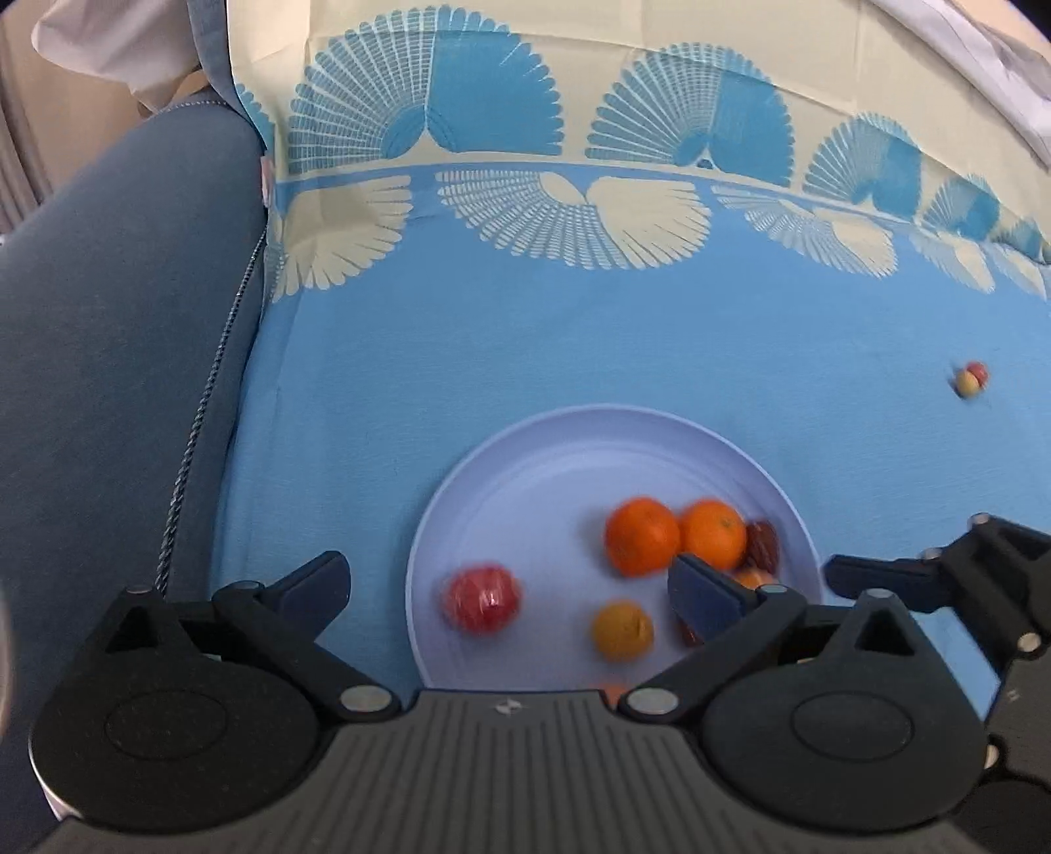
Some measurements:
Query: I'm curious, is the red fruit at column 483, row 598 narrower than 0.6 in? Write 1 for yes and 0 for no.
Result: 0
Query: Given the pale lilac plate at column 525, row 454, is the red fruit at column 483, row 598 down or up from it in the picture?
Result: down
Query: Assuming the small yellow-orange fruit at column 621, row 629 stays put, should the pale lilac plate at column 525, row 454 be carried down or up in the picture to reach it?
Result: down
